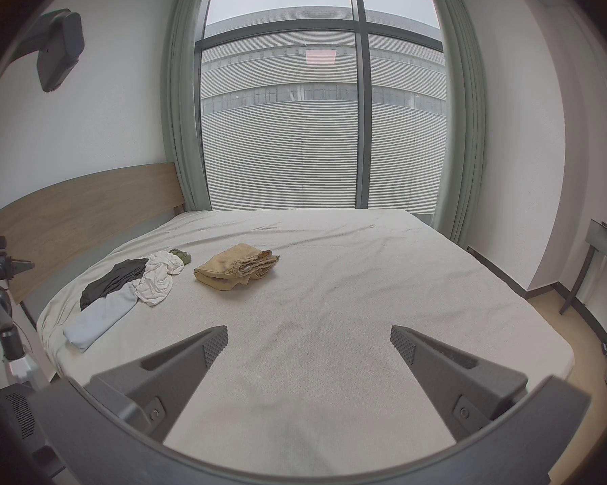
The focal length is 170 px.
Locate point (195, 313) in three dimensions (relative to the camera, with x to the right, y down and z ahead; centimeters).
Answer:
(-30.3, 19.7, 42.6)

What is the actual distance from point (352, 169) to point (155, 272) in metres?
1.464

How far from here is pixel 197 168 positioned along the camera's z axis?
128.7 cm

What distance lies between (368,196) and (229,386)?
4.691 feet

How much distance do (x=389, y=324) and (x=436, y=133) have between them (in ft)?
5.126

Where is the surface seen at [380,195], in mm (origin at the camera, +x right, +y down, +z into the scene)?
(625, -387, 1338)

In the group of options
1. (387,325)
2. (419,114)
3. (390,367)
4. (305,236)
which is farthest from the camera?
(419,114)

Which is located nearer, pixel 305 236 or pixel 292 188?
pixel 305 236

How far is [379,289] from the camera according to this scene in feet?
1.616

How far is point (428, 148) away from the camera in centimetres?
112.3

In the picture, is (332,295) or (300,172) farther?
(300,172)

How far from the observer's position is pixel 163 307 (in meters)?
0.431

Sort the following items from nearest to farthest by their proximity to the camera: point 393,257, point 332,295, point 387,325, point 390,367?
point 390,367, point 387,325, point 332,295, point 393,257

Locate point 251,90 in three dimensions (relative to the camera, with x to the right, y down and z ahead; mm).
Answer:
(-438, -1251, 1135)

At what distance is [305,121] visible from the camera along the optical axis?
1.237 m

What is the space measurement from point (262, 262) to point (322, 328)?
0.277m

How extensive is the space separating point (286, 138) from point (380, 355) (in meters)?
1.495

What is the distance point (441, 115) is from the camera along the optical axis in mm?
989

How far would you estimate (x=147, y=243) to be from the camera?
32.24 inches

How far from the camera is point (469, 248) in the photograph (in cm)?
120.7

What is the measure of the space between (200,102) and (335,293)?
1852 millimetres

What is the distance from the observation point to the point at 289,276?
1.879 ft

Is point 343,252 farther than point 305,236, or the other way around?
point 305,236
